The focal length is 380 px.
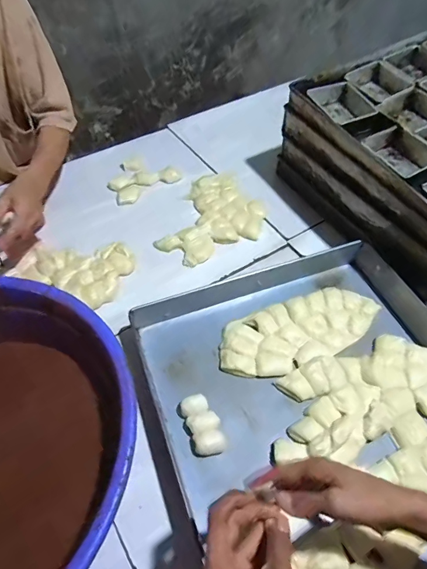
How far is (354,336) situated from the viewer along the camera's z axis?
0.62 meters

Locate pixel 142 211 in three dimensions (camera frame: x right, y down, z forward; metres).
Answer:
(-0.160, -0.163, 0.853)

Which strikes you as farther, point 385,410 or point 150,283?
point 150,283

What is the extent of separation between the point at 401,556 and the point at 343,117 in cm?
74.2

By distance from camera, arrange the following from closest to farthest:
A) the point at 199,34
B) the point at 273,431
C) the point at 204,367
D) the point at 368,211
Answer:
the point at 273,431
the point at 204,367
the point at 368,211
the point at 199,34

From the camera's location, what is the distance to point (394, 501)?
0.35m

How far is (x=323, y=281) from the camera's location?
698 mm

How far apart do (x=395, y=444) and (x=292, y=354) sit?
0.606ft

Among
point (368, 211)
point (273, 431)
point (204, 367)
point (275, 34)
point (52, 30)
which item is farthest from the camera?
point (275, 34)

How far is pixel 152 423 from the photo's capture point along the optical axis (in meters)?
0.54

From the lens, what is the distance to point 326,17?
147.3 centimetres

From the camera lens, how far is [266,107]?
883mm

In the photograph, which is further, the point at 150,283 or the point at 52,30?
the point at 52,30

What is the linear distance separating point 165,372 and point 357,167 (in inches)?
19.17

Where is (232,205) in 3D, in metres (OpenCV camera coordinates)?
(0.041, -0.167, 0.812)

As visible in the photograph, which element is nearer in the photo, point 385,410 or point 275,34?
point 385,410

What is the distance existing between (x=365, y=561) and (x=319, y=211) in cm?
59.5

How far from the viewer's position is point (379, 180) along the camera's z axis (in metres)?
0.64

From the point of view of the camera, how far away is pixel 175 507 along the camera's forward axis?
1.610 feet

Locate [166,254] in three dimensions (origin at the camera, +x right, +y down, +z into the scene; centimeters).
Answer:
(-9.1, -5.7, 73.6)

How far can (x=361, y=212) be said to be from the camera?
27.86 inches

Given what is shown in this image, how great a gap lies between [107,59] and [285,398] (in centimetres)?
115.3

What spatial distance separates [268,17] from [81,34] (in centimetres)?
71.1
